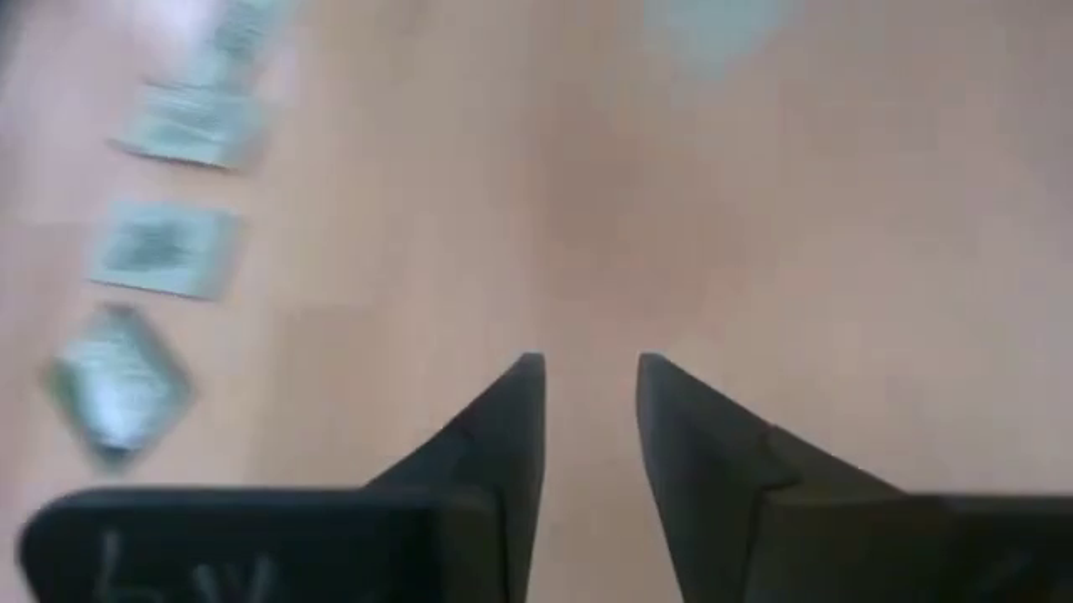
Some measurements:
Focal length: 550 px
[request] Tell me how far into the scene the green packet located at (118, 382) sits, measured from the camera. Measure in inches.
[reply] 7.5 inches
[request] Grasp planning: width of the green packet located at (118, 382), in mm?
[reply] 42 millimetres
